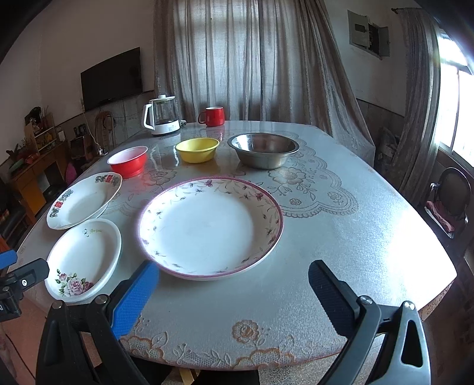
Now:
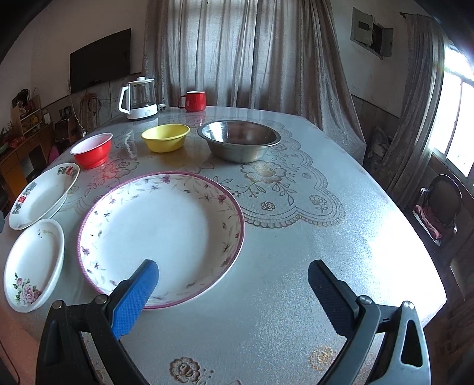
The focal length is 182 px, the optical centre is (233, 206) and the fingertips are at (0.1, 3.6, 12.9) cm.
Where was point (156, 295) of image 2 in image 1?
[218, 270]
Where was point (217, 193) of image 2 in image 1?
[255, 192]
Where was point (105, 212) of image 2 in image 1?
[157, 211]
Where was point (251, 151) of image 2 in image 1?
[275, 158]
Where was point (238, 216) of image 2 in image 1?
[276, 208]
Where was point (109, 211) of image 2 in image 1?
[160, 210]
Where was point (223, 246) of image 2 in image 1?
[266, 231]
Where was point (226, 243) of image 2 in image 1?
[268, 229]
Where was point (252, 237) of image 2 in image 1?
[287, 224]
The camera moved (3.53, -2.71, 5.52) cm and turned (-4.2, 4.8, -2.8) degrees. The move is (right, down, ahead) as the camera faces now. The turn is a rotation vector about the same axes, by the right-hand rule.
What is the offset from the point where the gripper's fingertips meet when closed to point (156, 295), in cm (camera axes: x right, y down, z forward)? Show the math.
In image 1: (218, 270)
Lens distortion: too large to triangulate
Depth by eye ≈ 14.9 cm
Right of the camera ≈ -7.3 cm
Down from the camera ≈ 8.5 cm
Offset = (right, down, depth) - fingertips = (-7.3, 8.5, 14.9) - (0.1, 3.6, 12.9) = (-7.4, 4.9, 2.0) cm
Between the fingers? no
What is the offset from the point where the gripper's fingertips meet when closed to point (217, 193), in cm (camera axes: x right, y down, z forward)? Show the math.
In image 1: (255, 192)
Lens distortion: small
Without the rotation = (255, 192) rotated by (4.2, -4.8, 2.8) degrees = (241, 179)
Shift in x = 241 - 217 = 24 px
Pixels from centre = 241 - 233 = 8 px
Depth = (focal length × move right - pixels from centre × move ahead) / shift = (182 × 3.53 - 8 × 5.52) / 24 = (642.46 - 44.16) / 24 = 598.3 / 24 = 24.9 cm
Right of the camera = (x - centre x) × depth / focal length = (217 - 233) × 24.9 / 182 = -2.2 cm
Down from the camera = (y - centre y) × depth / focal length = (193 - 206) × 24.9 / 182 = -1.8 cm
Offset = (right, down, depth) - fingertips = (-2.2, -1.8, 24.9) - (0.1, 3.6, 12.9) = (-2.3, -5.4, 12.0) cm
Between the fingers? no
